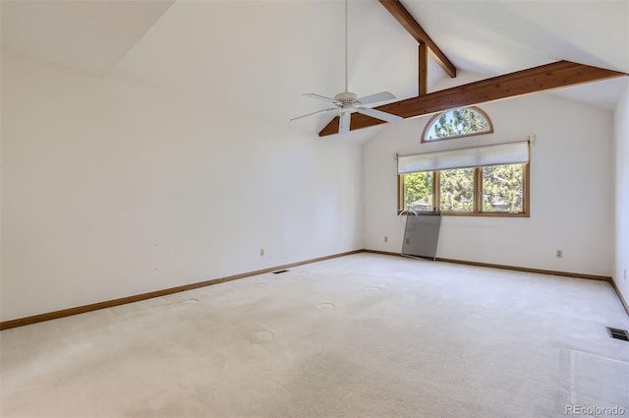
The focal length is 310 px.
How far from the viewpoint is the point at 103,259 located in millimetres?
3543

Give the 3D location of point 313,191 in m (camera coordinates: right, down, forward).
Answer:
(-0.03, -0.35, 6.17)

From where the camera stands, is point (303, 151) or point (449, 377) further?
point (303, 151)

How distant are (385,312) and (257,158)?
3.13m

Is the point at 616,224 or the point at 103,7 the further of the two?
the point at 616,224

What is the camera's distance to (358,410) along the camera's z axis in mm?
1795

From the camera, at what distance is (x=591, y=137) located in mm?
4680

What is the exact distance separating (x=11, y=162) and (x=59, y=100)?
0.77 meters

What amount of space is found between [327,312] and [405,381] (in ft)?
4.55

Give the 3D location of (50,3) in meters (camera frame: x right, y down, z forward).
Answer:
(-1.97, -1.53, 2.33)

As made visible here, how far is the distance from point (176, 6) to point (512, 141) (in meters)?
5.32

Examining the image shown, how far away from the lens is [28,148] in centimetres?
307

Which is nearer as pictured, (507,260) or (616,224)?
(616,224)

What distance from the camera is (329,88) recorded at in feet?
16.1

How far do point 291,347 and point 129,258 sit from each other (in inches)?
94.7

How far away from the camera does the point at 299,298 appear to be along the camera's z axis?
3.88m

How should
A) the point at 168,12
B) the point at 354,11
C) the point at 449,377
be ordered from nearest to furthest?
the point at 449,377 → the point at 168,12 → the point at 354,11

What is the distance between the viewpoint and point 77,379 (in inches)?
83.6

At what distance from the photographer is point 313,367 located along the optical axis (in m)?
2.26

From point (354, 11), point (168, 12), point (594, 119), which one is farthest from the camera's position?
point (594, 119)

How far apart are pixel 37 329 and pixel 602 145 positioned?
7.35 meters

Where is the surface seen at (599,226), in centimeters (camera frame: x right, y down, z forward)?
(426, 26, 468)

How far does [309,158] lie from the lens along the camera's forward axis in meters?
6.10
